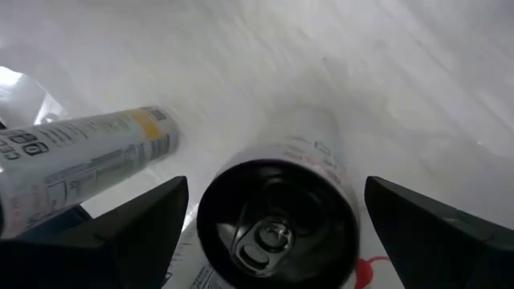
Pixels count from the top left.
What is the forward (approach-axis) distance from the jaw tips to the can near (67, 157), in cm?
Along the tool axis, the can near (67, 157) sits beyond the tool tip by 4.5cm.
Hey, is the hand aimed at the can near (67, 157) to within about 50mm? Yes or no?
No.
